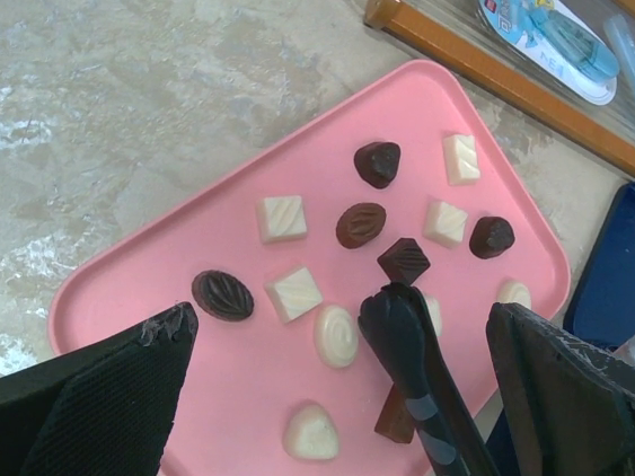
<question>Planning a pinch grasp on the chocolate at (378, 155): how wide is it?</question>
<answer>2.9 cm</answer>
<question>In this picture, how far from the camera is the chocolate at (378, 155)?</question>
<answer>31.6 cm</answer>
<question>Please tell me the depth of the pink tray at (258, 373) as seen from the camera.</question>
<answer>27.6 cm</answer>
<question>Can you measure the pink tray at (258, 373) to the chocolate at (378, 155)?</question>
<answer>15.3 cm</answer>
